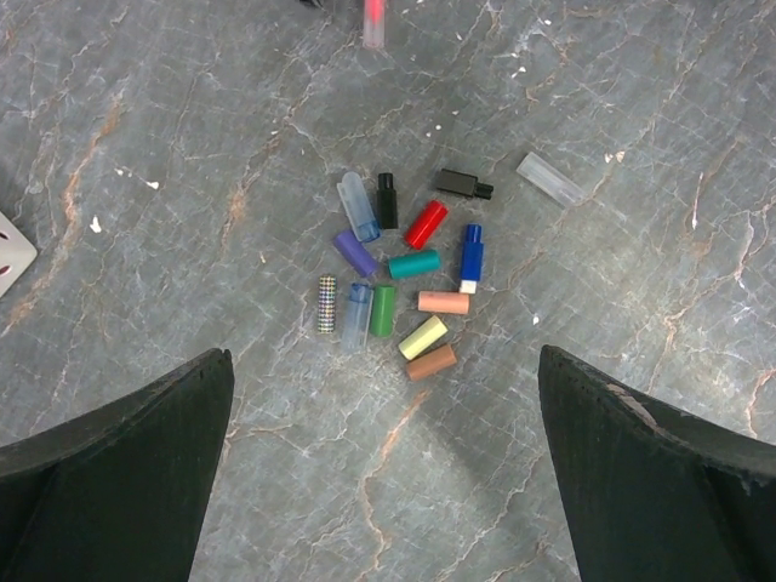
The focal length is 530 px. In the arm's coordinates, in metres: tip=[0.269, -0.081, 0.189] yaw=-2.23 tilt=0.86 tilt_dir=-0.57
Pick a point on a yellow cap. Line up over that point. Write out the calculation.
Yellow cap: at (429, 332)
Spot straight below the gripper: (414, 315)
Error right in the image ≈ 0.009 m
Error up in the image ≈ -0.010 m
Image right, in the arm's axes = (cos(yaw), sin(yaw)) = (cos(-2.23), sin(-2.23)) = (-0.612, -0.790)
Image up, in the arm's axes = (-sin(yaw), cos(yaw)) = (0.790, -0.612)
Move = error right · image right + error up · image up = 0.009 · (-0.612, -0.790) + (-0.010) · (0.790, -0.612) = (-0.013, -0.001) m
Goal = tip + move = (0.269, -0.081) + (-0.013, -0.001) = (0.256, -0.082) m
Length of the move = √((-0.013)² + (-0.001)²) = 0.013 m
Lined up to begin with (within 0.02 m)? 0.013 < 0.02, so yes
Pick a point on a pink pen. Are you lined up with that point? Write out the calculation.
Pink pen: at (372, 35)
Spot straight below the gripper: (414, 315)
Error right in the image ≈ -0.025 m
Error up in the image ≈ 0.171 m
Image right, in the arm's axes = (cos(yaw), sin(yaw)) = (cos(-2.23), sin(-2.23)) = (-0.612, -0.790)
Image up, in the arm's axes = (-sin(yaw), cos(yaw)) = (0.790, -0.612)
Move = error right · image right + error up · image up = -0.025 · (-0.612, -0.790) + 0.171 · (0.790, -0.612) = (0.150, -0.085) m
Goal = tip + move = (0.269, -0.081) + (0.150, -0.085) = (0.419, -0.166) m
Length of the move = √(0.150² + (-0.085)²) = 0.172 m
Lined up (within 0.02 m)? 0.172 ≥ 0.02, so no
